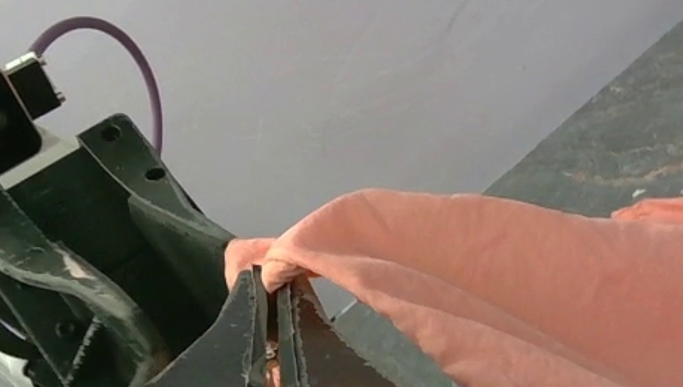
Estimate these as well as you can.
the depth at the point at (322, 72)?
A. 0.731 m
B. 1.180 m
=> A
Relative to the camera, is the point at (210, 188) nearer than the point at (118, 121)?
A. Yes
B. No
=> B
Camera-to-point at (582, 328) range?
A. 0.083 m
B. 0.126 m
C. 0.055 m
D. 0.190 m
=> D
For this image, is the camera closer to the point at (424, 40) or not, when compared with the point at (328, 350)?
A. No
B. Yes
=> A
